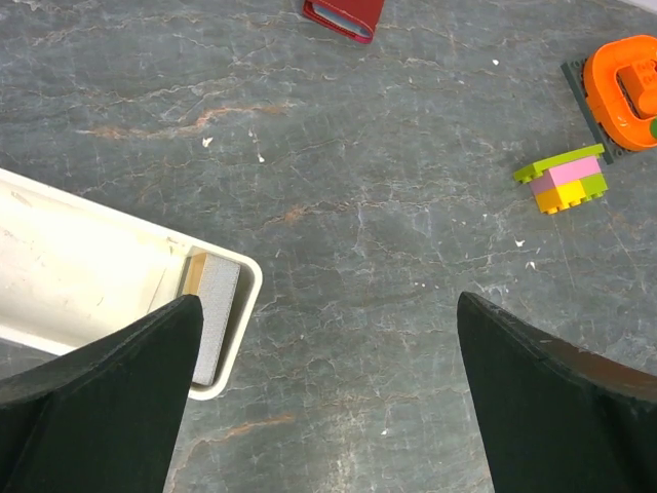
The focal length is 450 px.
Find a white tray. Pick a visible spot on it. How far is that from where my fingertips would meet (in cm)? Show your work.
Where the fingertips would meet: pixel (327, 303), depth ≈ 14.9 cm
White tray: pixel (26, 264), depth ≈ 32.1 cm
Ahead = object depth − fingertip depth = 32.1 − 14.9 = 17.2 cm
Right of the fingertips ≈ -22.2 cm
Down from the fingertips ≈ -0.7 cm
Total distance = √(ahead² + right² + down²) = √(17.2² + (-22.2)² + (-0.7)²) = 28.1 cm
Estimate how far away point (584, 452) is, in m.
0.074
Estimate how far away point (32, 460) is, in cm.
6.5
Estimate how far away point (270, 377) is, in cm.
35.6
